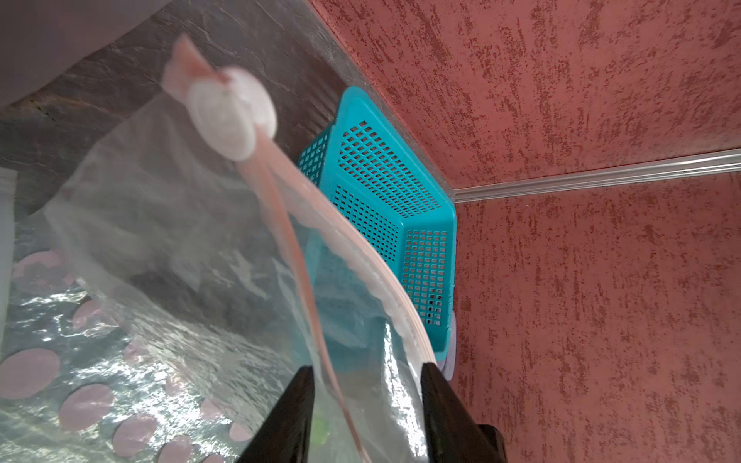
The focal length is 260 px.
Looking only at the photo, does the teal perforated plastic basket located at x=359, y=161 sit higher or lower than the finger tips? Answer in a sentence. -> The teal perforated plastic basket located at x=359, y=161 is higher in the photo.
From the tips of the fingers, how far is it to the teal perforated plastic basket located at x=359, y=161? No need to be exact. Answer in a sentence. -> The Euclidean distance from the gripper fingertips to the teal perforated plastic basket located at x=359, y=161 is 12 in.
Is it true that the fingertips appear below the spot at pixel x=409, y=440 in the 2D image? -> No.
